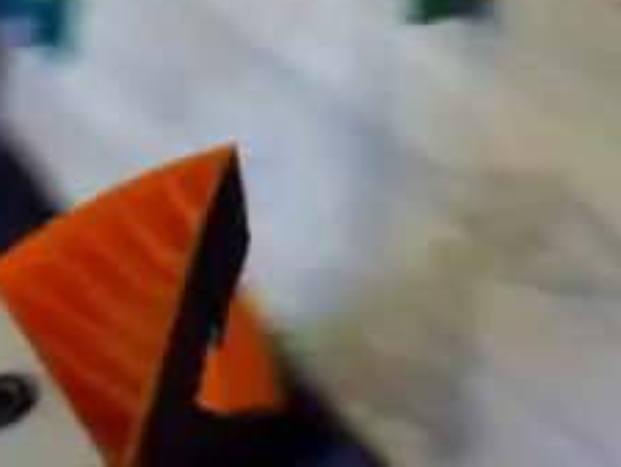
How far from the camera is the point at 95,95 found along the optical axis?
0.80m

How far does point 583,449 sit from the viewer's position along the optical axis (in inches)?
15.27

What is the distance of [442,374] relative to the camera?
1.503ft

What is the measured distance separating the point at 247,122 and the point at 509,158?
0.743 feet

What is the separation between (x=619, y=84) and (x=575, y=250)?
67 millimetres

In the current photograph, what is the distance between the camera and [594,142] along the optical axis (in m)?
0.37

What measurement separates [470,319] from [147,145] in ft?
1.16

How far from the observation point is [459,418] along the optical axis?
1.480 feet

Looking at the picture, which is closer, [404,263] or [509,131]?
[509,131]

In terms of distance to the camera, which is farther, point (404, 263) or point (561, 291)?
point (404, 263)

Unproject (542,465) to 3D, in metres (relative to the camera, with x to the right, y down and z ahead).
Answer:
(0.094, 0.093, 0.409)

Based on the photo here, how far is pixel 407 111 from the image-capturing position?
1.526 feet

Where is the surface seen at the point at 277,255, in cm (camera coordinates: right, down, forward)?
(-1.7, 1.2, 57.7)

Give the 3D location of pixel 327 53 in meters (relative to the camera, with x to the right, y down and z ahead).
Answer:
(0.009, -0.093, 0.520)

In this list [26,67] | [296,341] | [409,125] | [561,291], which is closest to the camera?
[561,291]

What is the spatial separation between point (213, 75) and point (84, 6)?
23.0cm

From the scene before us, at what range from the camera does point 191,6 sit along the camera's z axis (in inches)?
25.64

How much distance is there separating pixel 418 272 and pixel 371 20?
12.4 cm

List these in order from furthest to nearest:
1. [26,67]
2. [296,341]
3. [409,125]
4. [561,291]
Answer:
[26,67], [296,341], [409,125], [561,291]

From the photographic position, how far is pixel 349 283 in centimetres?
51.8

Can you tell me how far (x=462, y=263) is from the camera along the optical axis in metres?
0.44

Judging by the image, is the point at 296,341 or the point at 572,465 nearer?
the point at 572,465

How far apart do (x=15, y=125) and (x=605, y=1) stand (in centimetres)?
73.2
